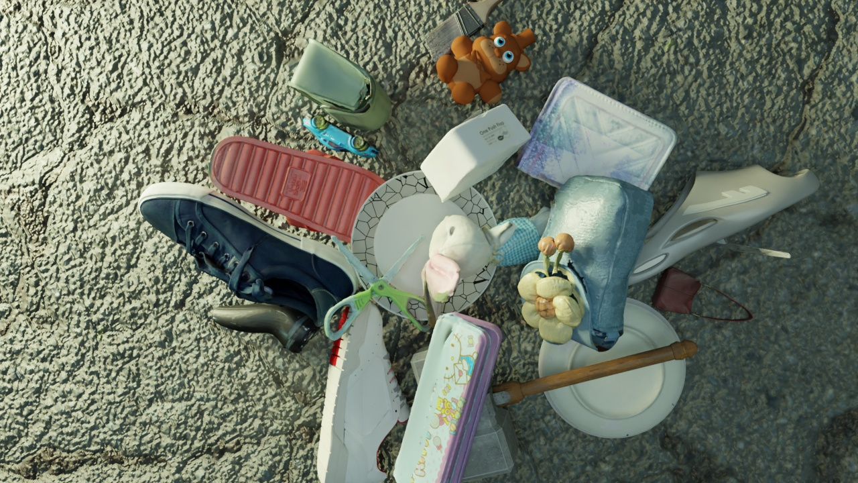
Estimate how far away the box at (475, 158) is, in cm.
73.9
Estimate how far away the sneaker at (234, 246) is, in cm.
75.3
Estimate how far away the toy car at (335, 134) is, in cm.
79.1
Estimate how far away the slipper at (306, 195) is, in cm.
79.1
